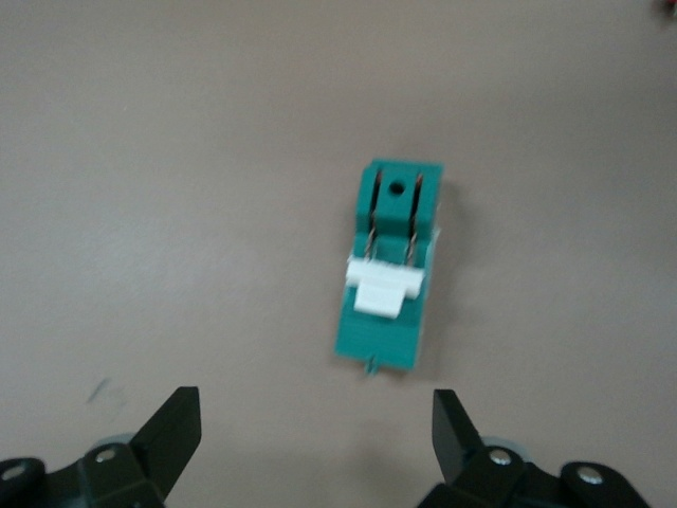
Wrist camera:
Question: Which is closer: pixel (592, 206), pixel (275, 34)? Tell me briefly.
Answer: It's pixel (592, 206).

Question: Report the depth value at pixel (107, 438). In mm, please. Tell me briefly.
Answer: Its depth is about 260mm.

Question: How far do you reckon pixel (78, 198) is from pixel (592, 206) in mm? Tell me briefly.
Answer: Around 363mm, point to point.

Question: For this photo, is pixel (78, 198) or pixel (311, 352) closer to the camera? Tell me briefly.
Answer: The nearer one is pixel (311, 352).

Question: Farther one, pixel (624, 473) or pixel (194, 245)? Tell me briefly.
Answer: It would be pixel (194, 245).

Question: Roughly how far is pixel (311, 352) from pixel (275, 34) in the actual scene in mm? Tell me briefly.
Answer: They're about 249mm apart.

